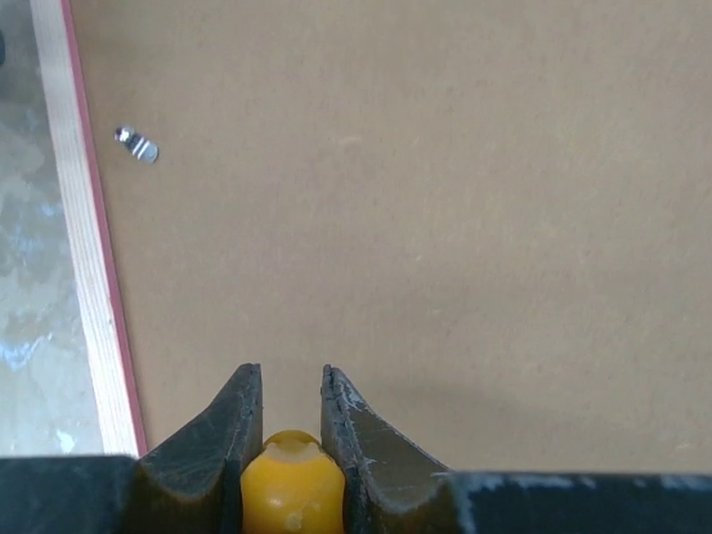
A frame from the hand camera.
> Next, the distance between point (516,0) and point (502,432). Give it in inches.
Around 6.6 inches
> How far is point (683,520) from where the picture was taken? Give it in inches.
Around 1.3 inches
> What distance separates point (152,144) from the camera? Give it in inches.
Around 9.0 inches
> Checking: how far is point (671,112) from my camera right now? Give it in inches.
Around 8.6 inches
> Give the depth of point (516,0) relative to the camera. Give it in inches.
Around 8.9 inches
